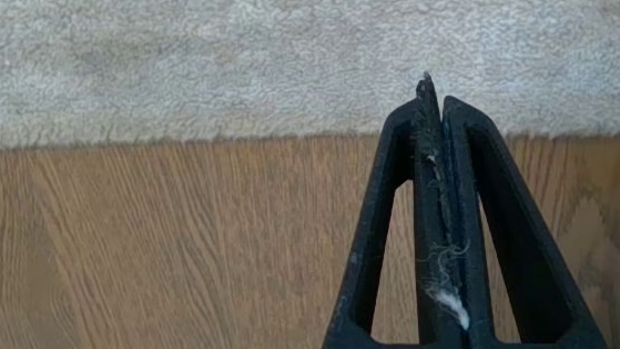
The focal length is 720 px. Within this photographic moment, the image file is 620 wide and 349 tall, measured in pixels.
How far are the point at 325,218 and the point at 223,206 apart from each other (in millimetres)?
75

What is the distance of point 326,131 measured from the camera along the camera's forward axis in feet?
1.62

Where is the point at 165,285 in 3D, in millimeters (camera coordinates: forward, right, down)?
(575, -111, 86)

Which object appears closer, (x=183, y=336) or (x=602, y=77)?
(x=602, y=77)

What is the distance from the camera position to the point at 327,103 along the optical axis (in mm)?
482

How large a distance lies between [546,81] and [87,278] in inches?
14.89

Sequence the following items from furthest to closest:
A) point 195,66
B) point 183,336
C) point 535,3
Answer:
point 183,336 > point 195,66 > point 535,3

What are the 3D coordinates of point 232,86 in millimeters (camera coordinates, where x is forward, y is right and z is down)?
(485, -50, -59)

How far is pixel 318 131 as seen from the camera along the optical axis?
49.3cm

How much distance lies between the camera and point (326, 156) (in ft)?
1.67

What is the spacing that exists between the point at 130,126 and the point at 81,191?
0.07 metres

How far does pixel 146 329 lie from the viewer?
599 mm

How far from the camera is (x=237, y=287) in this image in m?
0.57

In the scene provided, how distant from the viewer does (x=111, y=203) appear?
548 mm

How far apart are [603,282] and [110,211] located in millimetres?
377

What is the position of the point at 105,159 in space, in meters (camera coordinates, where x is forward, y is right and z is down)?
(0.529, -0.144, -0.011)

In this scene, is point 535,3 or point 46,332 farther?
point 46,332

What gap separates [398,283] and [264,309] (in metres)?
0.11

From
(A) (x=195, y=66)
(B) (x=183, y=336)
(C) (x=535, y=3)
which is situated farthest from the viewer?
(B) (x=183, y=336)

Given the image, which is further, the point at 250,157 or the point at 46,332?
the point at 46,332

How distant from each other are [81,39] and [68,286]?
0.687ft

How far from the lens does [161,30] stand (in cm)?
47.4

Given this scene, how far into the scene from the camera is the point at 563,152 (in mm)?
491
